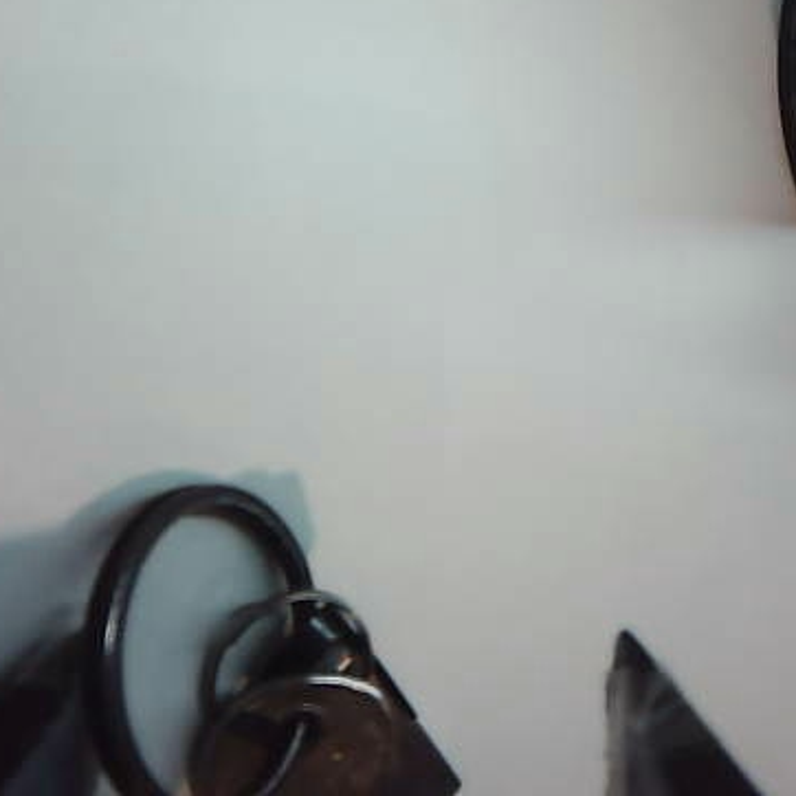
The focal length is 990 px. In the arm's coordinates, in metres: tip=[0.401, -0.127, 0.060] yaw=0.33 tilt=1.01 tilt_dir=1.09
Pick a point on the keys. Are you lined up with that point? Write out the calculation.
Keys: pixel (271, 709)
Where the gripper would land if lowered vertically: (180, 622)
Error right in the picture: about 0.009 m
Error up in the picture: about -0.010 m
Picture right, in the arm's axes = (cos(yaw), sin(yaw)) = (cos(0.33), sin(0.33)) = (0.946, 0.324)
Picture up, in the arm's axes = (-sin(yaw), cos(yaw)) = (-0.324, 0.946)
Move = error right * picture right + error up * picture up = 0.009 * (0.946, 0.324) + (-0.010) * (-0.324, 0.946) = (0.012, -0.007) m
Goal = tip + move = (0.401, -0.127) + (0.012, -0.007) = (0.413, -0.134) m
Length of the move = sqrt(0.012^2 + (-0.007)^2) = 0.014 m
Lined up (within 0.02 m)? 0.014 < 0.02, so yes
